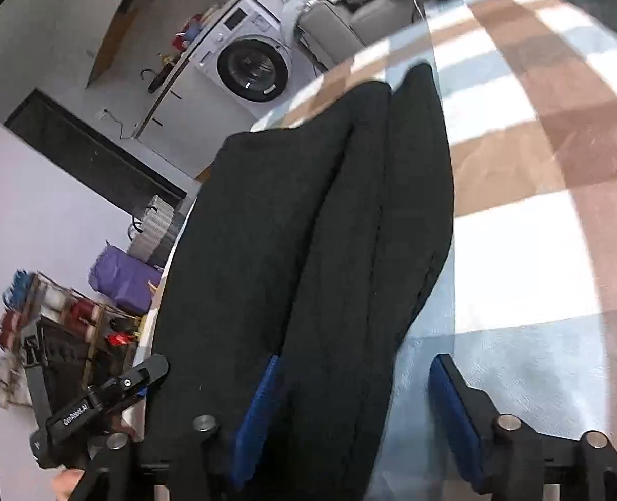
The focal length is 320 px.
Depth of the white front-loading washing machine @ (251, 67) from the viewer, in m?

1.86

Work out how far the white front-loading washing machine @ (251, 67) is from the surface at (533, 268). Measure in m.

2.21

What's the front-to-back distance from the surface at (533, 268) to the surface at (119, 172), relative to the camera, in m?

2.54

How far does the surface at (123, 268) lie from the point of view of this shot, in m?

1.55

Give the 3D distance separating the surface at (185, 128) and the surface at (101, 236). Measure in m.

1.27

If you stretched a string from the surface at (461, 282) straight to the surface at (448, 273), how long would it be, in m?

0.01

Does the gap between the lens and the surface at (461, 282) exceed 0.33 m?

nope

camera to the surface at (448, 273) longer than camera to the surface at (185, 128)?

nope

